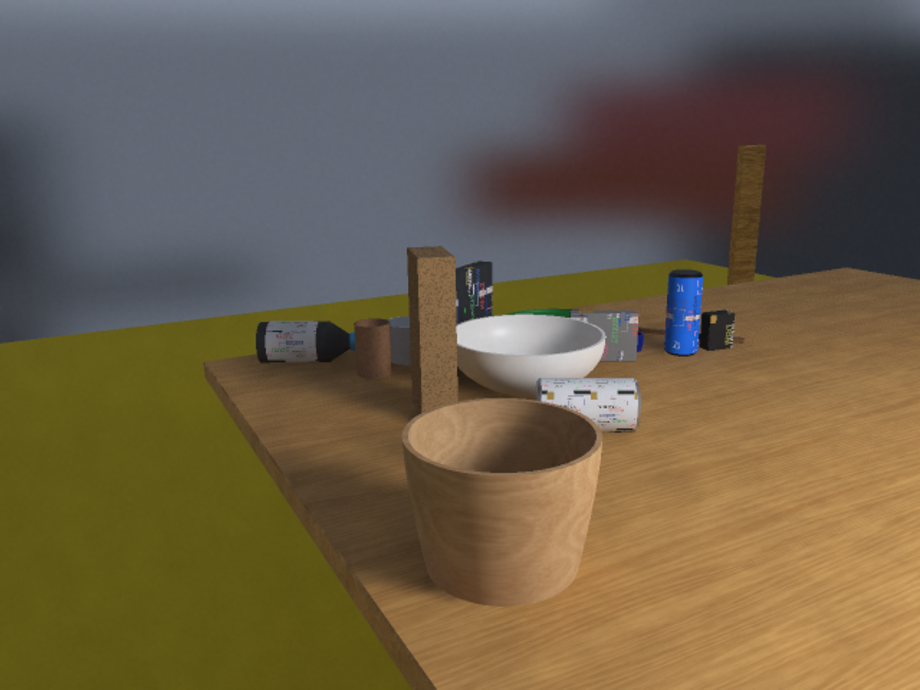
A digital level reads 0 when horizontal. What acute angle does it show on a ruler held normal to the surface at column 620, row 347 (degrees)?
0 deg
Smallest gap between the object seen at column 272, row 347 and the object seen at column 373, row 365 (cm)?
3.2 cm
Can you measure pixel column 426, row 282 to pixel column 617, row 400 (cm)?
26.8 cm
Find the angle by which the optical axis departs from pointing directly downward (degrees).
74 deg
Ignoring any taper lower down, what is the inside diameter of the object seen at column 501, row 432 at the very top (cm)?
15.5 cm
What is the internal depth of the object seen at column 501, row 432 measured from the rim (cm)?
11.8 cm
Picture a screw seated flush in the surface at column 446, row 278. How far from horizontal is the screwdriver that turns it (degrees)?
0 deg
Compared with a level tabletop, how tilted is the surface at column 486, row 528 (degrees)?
83 deg
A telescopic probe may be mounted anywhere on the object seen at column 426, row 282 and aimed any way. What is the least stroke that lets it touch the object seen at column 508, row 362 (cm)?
2.2 cm
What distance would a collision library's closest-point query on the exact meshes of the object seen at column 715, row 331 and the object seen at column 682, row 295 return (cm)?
1.9 cm
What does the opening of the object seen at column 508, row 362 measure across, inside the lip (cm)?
21.9 cm
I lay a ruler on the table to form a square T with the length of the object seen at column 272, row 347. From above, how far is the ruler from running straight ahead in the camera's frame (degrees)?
1 deg
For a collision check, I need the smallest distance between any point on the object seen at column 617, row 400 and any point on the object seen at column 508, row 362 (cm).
4.5 cm
